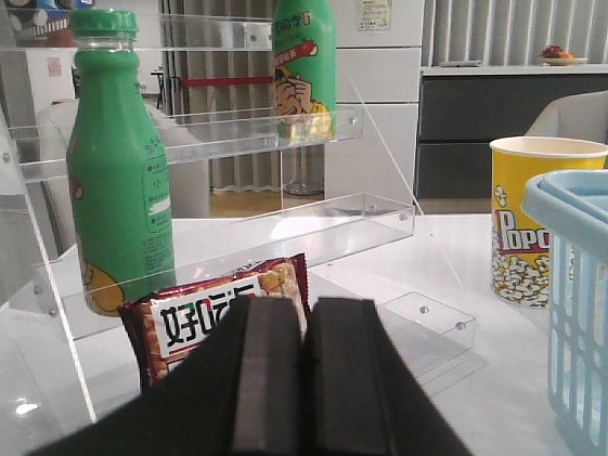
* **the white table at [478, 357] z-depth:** 507 millimeters
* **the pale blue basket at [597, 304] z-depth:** 328 millimeters
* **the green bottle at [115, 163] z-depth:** 344 millimeters
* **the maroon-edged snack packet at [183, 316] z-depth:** 349 millimeters
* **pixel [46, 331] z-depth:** 561 millimeters
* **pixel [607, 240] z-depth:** 277 millimeters
